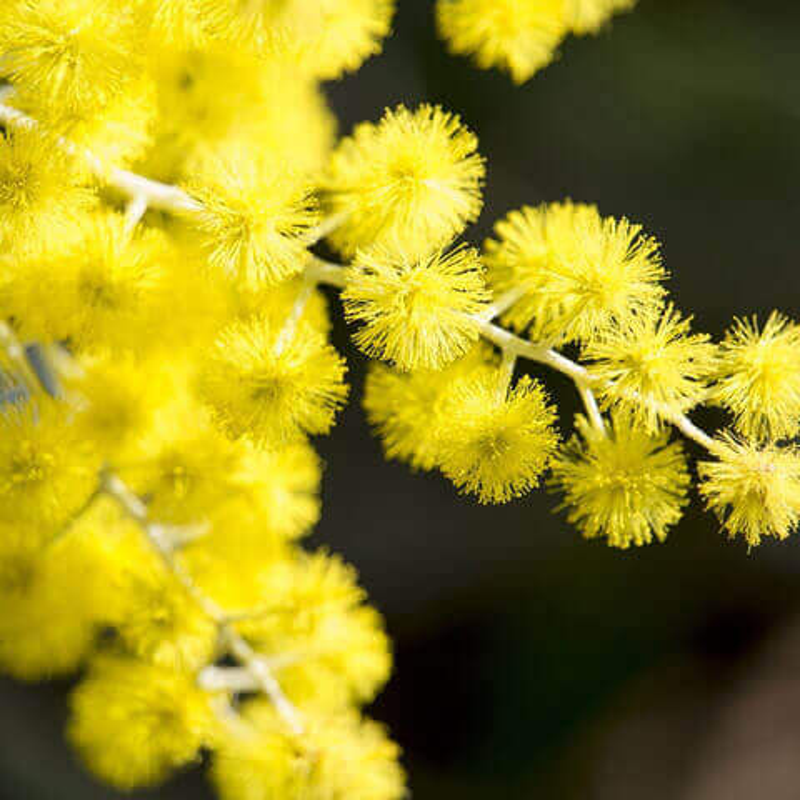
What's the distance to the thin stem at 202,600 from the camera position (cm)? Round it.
8 centimeters

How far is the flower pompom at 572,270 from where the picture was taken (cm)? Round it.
6 centimeters

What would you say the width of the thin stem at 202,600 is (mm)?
1 millimeter

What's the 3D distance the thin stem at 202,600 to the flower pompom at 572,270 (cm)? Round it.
3 centimeters

